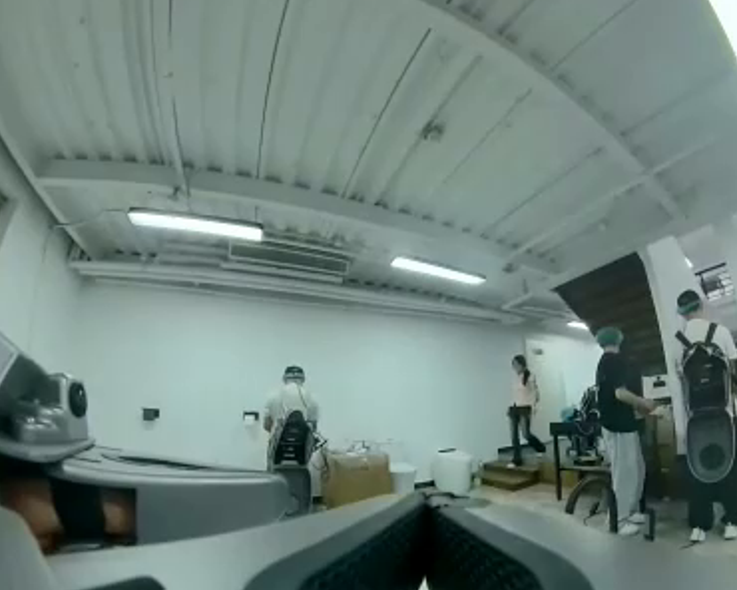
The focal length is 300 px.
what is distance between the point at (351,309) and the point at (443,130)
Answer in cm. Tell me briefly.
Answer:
The real-world distance between the point at (351,309) and the point at (443,130) is approximately 268.6 centimetres.
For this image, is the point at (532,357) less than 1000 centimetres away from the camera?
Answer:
yes
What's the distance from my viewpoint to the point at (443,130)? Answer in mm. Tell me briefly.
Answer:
The point at (443,130) appears at a camera distance of 2000 millimetres.
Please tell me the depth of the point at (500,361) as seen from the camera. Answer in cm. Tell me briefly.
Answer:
The distance from the camera to the point at (500,361) is 471.8 centimetres.
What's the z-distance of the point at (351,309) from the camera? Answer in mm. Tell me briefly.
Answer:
The range from the camera to the point at (351,309) is 4192 millimetres.
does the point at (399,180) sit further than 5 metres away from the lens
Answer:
no
